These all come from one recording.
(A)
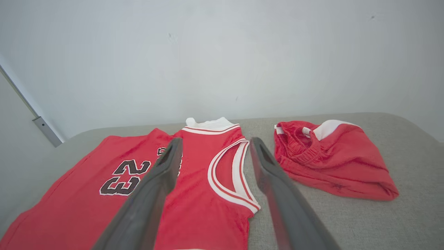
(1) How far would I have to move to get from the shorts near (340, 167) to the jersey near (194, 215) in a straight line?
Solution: The direct distance between the shorts near (340, 167) and the jersey near (194, 215) works out to 221 millimeters.
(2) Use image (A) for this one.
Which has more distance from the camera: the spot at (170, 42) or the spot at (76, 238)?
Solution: As for the spot at (76, 238) and the spot at (170, 42), the farther away is the spot at (170, 42).
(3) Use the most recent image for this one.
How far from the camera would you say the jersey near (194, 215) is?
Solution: The depth of the jersey near (194, 215) is 243 millimeters.
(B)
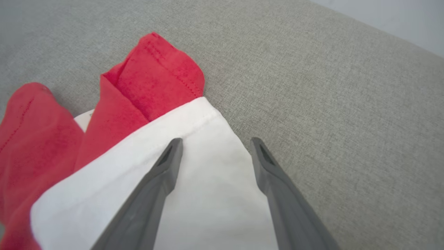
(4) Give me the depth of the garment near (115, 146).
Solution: The garment near (115, 146) is at a depth of 98 millimeters.
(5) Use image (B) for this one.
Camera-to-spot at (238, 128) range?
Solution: The z-distance from the camera to the spot at (238, 128) is 117 millimeters.
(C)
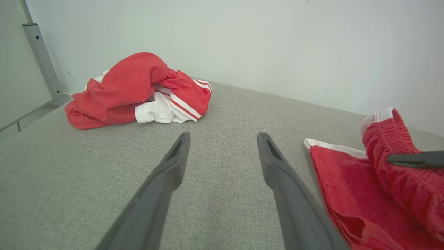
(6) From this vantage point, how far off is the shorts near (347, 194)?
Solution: Measured from the camera, the shorts near (347, 194) are 198 millimeters away.
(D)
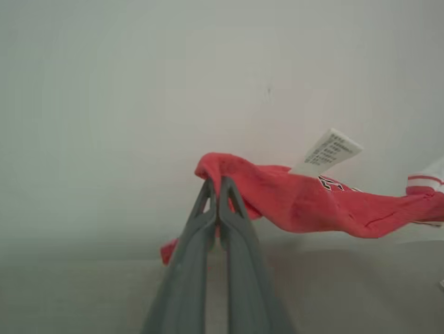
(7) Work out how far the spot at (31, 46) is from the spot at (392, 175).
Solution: The estimated distance from the spot at (392, 175) to the spot at (31, 46) is 659 millimeters.
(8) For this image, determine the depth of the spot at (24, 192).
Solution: From the look of it, the spot at (24, 192) is 331 millimeters from the camera.
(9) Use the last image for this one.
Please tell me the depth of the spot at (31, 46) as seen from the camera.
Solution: The camera sees the spot at (31, 46) at a depth of 251 millimeters.
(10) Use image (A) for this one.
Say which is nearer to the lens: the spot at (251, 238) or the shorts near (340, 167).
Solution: Looking at the spot at (251, 238) and the shorts near (340, 167), what sits nearer the lens is the spot at (251, 238).
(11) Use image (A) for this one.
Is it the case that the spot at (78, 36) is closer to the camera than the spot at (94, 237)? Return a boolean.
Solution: False
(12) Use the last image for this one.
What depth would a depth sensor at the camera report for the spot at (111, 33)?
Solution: The spot at (111, 33) sits 264 millimeters from the camera.
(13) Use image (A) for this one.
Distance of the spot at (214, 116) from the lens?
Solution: Along the camera's viewing axis, the spot at (214, 116) is 652 millimeters out.
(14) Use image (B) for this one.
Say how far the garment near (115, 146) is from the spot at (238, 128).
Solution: As the crow flies, the garment near (115, 146) to the spot at (238, 128) is 77 millimeters.
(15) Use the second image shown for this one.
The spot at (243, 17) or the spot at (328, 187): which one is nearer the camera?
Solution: Out of the spot at (243, 17) and the spot at (328, 187), closest to the camera is the spot at (328, 187).
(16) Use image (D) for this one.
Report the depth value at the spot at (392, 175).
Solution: The distance between the lens and the spot at (392, 175) is 486 millimeters.
